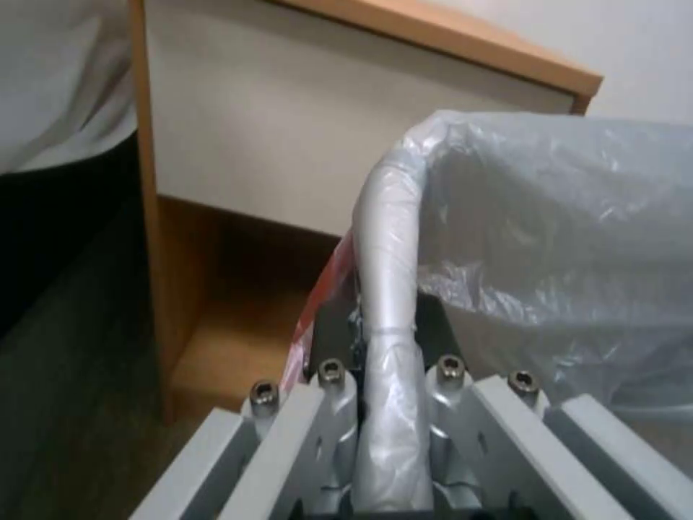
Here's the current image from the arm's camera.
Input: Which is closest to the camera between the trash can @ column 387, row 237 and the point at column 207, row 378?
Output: The trash can @ column 387, row 237
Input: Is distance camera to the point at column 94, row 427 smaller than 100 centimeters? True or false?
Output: True
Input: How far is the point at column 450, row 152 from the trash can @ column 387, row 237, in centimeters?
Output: 4.5 centimeters
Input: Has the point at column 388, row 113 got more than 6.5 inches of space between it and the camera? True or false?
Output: True
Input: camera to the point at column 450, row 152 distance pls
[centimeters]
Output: 14.0 centimeters
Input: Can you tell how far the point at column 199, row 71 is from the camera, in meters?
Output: 0.304 meters
